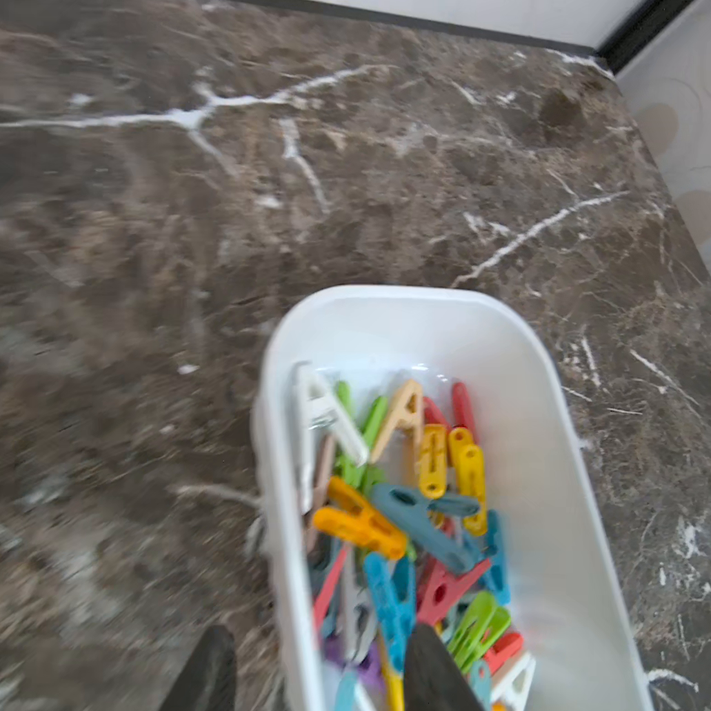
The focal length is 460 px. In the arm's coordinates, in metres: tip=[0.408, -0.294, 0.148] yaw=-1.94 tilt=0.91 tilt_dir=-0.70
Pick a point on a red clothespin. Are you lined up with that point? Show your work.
Red clothespin: at (463, 412)
Going straight down, the gripper lands at: (204, 613)
Gap right in the picture ≈ 0.147 m
Gap up in the picture ≈ 0.104 m
Picture right, in the arm's axes = (cos(yaw), sin(yaw)) = (cos(-1.94), sin(-1.94)) = (-0.361, -0.933)
Picture up, in the arm's axes = (-sin(yaw), cos(yaw)) = (0.933, -0.361)
Move = gap right × picture right + gap up × picture up = 0.147 × (-0.361, -0.933) + 0.104 × (0.933, -0.361) = (0.044, -0.175) m
Goal = tip + move = (0.408, -0.294) + (0.044, -0.175) = (0.452, -0.469) m
Length of the move = √(0.044² + (-0.175)²) = 0.180 m
Lined up (within 0.02 m)? 0.180 ≥ 0.02, so no
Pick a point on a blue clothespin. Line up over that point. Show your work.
Blue clothespin: at (399, 501)
Going straight down, the gripper lands at: (204, 613)
Gap right in the picture ≈ 0.090 m
Gap up in the picture ≈ 0.049 m
Picture right, in the arm's axes = (cos(yaw), sin(yaw)) = (cos(-1.94), sin(-1.94)) = (-0.361, -0.933)
Picture up, in the arm's axes = (-sin(yaw), cos(yaw)) = (0.933, -0.361)
Move = gap right × picture right + gap up × picture up = 0.090 × (-0.361, -0.933) + 0.049 × (0.933, -0.361) = (0.013, -0.102) m
Goal = tip + move = (0.408, -0.294) + (0.013, -0.102) = (0.421, -0.396) m
Length of the move = √(0.013² + (-0.102)²) = 0.103 m
Lined up already (within 0.02 m)? 0.103 ≥ 0.02, so no
